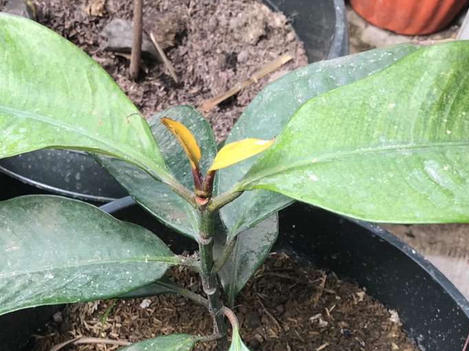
Tell me how far into the scene the thin wooden stick at pixel (245, 82) sits, measured from the camera. (Unit: cm) Leave out the unit.
Answer:
90.6
Checking: how far is the thin wooden stick at pixel (245, 82) from the green leaf at pixel (23, 264) (cm)? Leave out the unit.
Answer:
35.4
